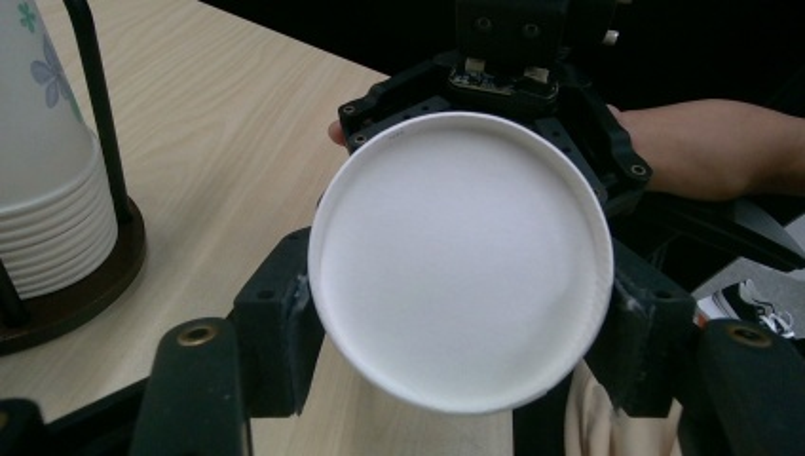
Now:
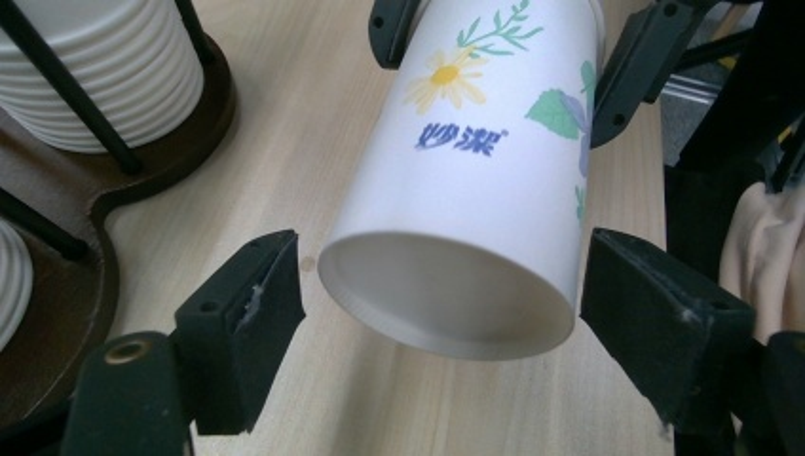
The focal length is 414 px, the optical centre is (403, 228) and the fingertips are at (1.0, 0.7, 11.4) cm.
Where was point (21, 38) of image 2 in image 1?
out of view
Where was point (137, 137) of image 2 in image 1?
[34, 290]
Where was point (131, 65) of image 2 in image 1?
[52, 231]
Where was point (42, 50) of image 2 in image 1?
out of view
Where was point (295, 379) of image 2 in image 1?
out of view
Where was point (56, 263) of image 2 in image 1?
out of view
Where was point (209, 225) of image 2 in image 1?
[90, 379]
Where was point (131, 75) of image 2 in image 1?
[49, 238]
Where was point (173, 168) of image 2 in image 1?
[63, 320]
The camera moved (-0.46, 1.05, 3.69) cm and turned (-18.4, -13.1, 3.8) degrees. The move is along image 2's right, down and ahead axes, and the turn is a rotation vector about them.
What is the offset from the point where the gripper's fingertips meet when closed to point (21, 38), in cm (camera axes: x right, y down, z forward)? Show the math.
In image 1: out of view, so can't triangulate
Depth ≈ 10.8 cm
Right of the camera = (x - centre x) * depth / focal length = (21 - 403) * 10.8 / 414 = -10.0 cm
Down from the camera = (y - centre y) * depth / focal length = (38 - 228) * 10.8 / 414 = -5.0 cm
From the fingertips = (right, down, depth) - fingertips = (-10.0, -5.0, 10.8) - (1.0, 0.7, 11.4) = (-11.0, -5.7, -0.6) cm
Between the fingers? no
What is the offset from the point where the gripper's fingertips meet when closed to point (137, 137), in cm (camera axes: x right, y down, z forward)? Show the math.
In image 1: (34, 290)
Lens distortion: small
Without the rotation = (34, 290) rotated by (18.4, 13.1, -3.8) degrees = (178, 174)
Disparity in x = 178 - 137 = 41 px
Pixels from centre = 178 - 403 = -225 px
Depth = (focal length * move right - pixels from centre * move ahead) / disparity = (414 * (-0.46) - (-225) * 3.69) / 41 = (-190.44 - (-830.25)) / 41 = 639.81 / 41 = 15.6 cm
Right of the camera = (x - centre x) * depth / focal length = (137 - 403) * 15.6 / 414 = -10.0 cm
Down from the camera = (y - centre y) * depth / focal length = (137 - 228) * 15.6 / 414 = -3.4 cm
From the fingertips = (right, down, depth) - fingertips = (-10.0, -3.4, 15.6) - (1.0, 0.7, 11.4) = (-11.0, -4.1, 4.2) cm
Between the fingers? no
